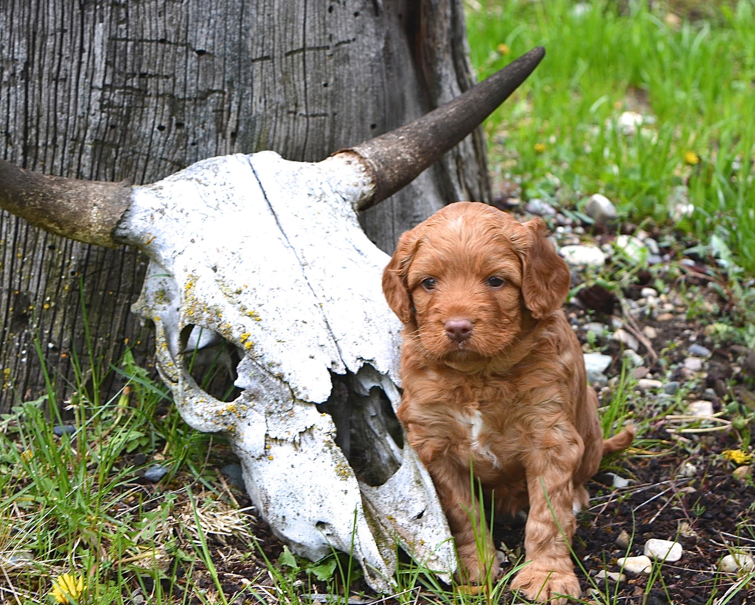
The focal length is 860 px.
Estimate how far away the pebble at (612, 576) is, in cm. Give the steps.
Endpoints: (594, 575), (625, 577)
Physical size ~ 12.1 cm
Size in the image = sqrt((625 - 594)**2 + (577 - 575)**2) = 31 px
Distance from the camera = focal length * physical size / size in the image = 860 * 12.1 / 31 = 335.7 cm
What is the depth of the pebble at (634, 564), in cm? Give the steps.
Endpoints: (617, 564), (651, 561)
Physical size ~ 13.6 cm
Size in the image = sqrt((651 - 617)**2 + (564 - 561)**2) = 34 px
Distance from the camera = focal length * physical size / size in the image = 860 * 13.6 / 34 = 344.0 cm
